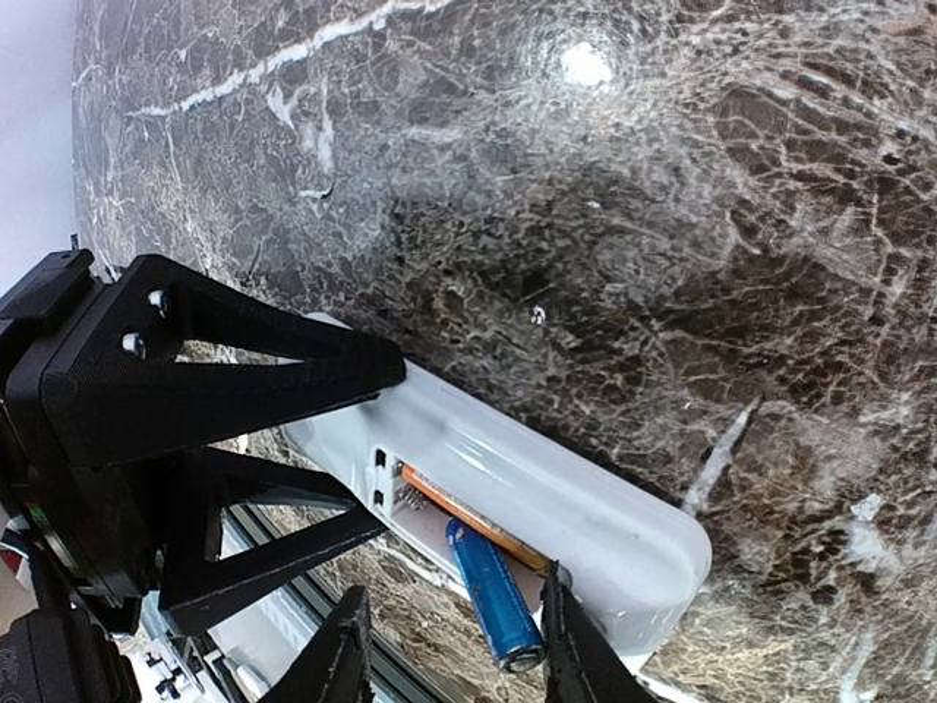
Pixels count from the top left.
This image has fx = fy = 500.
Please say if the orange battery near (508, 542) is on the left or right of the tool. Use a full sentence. To center on the orange battery near (508, 542), the arm must translate right.
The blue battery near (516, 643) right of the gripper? yes
